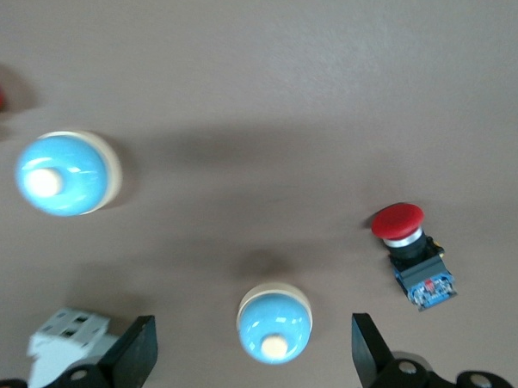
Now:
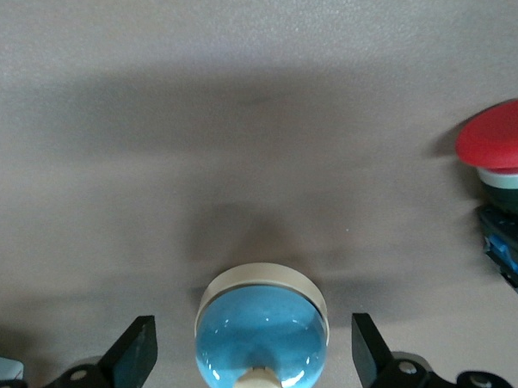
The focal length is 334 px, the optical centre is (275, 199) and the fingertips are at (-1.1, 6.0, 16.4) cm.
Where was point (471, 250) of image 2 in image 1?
[388, 277]
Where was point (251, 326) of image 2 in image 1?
[273, 315]
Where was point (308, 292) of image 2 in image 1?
[301, 297]
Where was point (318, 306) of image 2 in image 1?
[307, 305]
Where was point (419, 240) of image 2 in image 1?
[360, 271]
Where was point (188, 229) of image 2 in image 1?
[238, 262]
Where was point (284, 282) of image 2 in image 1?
[289, 292]
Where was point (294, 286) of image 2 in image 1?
[294, 294]
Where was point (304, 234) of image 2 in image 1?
[299, 266]
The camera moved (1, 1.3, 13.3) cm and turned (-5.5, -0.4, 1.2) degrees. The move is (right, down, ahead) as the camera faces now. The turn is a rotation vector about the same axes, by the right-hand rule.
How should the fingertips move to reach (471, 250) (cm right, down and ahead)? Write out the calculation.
Same point in image 1: (388, 277)
Lens distortion: small
With the camera's turn undone = (388, 277) rotated by (5.5, 0.4, -1.2) degrees = (390, 242)
Parallax in x = 390 - 471 = -81 px
Pixels from centre = 390 - 275 = 115 px
Depth = (focal length * move right - pixels from centre * move ahead) / parallax = (334 * 1 - 115 * 13.3) / (-81) = (334 - 1529.5) / (-81) = -1195.5 / (-81) = 14.8 cm
Right of the camera = (x - centre x) * depth / focal length = (471 - 275) * 14.8 / 334 = 8.7 cm
Down from the camera = (y - centre y) * depth / focal length = (250 - 199) * 14.8 / 334 = 2.3 cm
Offset = (right, down, depth) - fingertips = (8.7, 2.3, 14.8) - (-1.1, 6.0, 16.4) = (9.8, -3.7, -1.6) cm
Would closing now pinch that exact spot? no
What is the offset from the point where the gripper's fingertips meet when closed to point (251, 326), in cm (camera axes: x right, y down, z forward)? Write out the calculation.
Same point in image 1: (273, 315)
Lens distortion: small
With the camera's turn undone = (273, 315) rotated by (5.5, 0.4, -1.2) degrees = (277, 280)
Parallax in y = 280 - 326 = -46 px
Pixels from centre = 280 - 199 = 81 px
Depth = (focal length * move down - pixels from centre * move ahead) / parallax = (334 * 1.3 - 81 * 13.3) / (-46) = (434.2 - 1077.3) / (-46) = -643.1 / (-46) = 14.0 cm
Right of the camera = (x - centre x) * depth / focal length = (251 - 275) * 14.0 / 334 = -1.0 cm
Down from the camera = (y - centre y) * depth / focal length = (326 - 199) * 14.0 / 334 = 5.3 cm
Offset = (right, down, depth) - fingertips = (-1.0, 5.3, 14.0) - (-1.1, 6.0, 16.4) = (0.1, -0.7, -2.4) cm
Would closing now pinch that exact spot? yes
